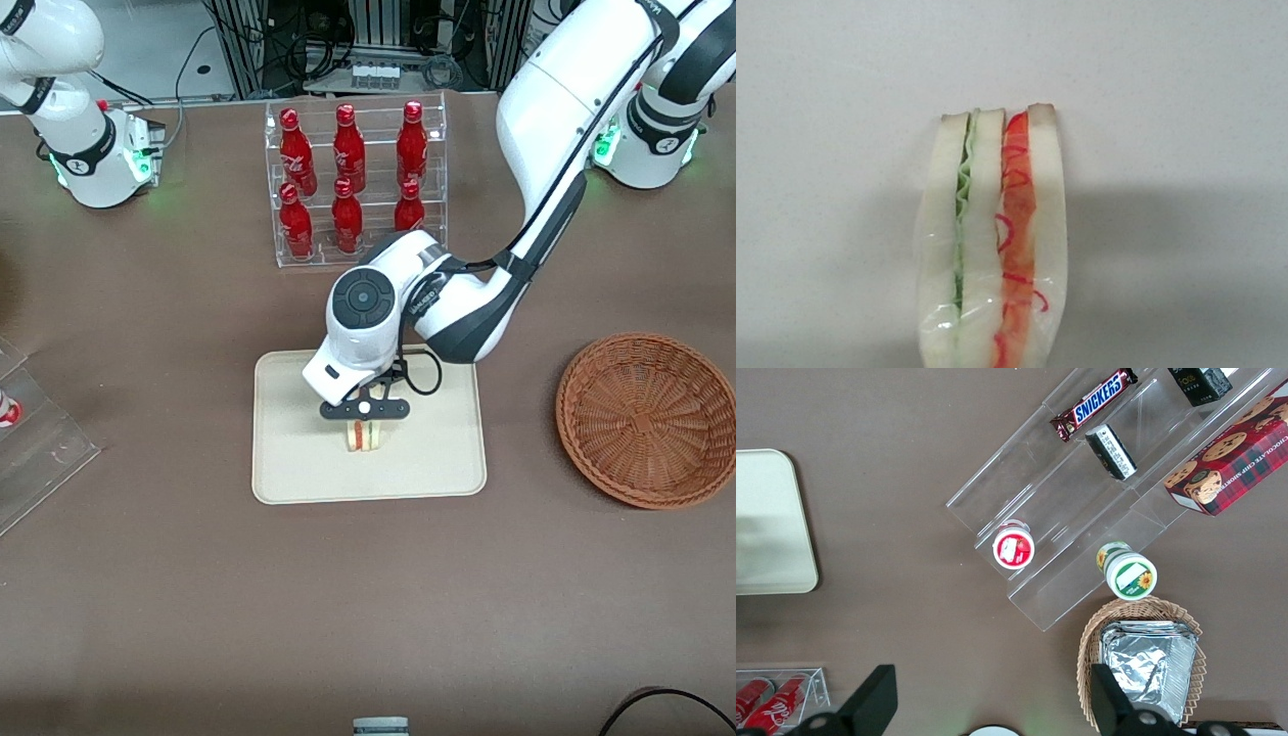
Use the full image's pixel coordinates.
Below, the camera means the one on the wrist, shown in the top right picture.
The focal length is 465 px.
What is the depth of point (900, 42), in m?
0.187
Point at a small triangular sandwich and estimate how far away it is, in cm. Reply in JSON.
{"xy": [992, 290], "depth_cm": 13.5}
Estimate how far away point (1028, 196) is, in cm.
15.2
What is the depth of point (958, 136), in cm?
17.6
